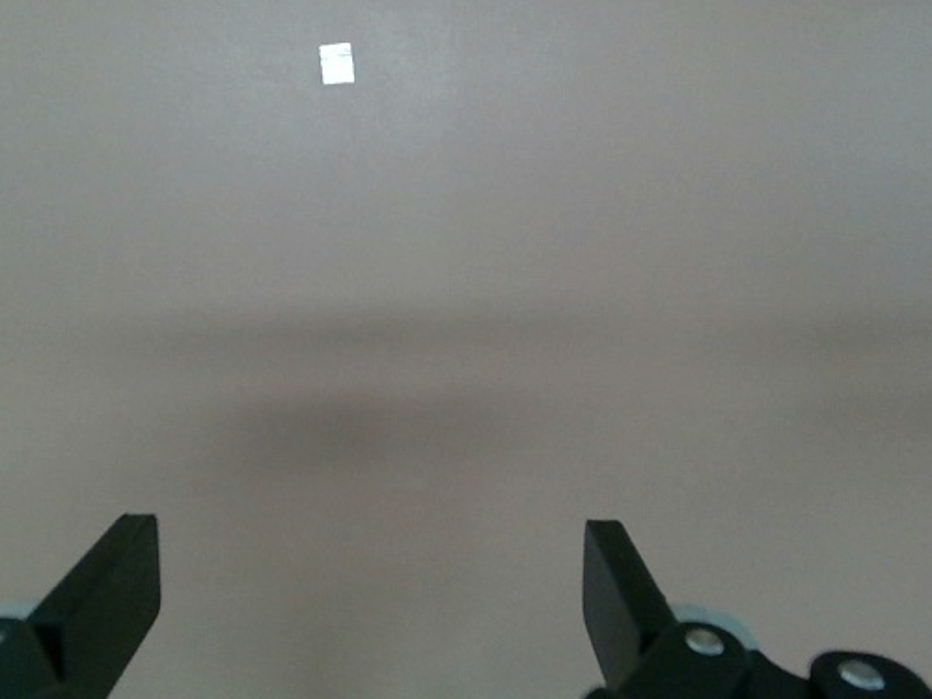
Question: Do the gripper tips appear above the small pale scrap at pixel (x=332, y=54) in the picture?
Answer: no

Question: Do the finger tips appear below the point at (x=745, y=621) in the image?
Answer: no

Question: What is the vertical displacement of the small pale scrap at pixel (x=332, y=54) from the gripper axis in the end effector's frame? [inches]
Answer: 7.2 inches up

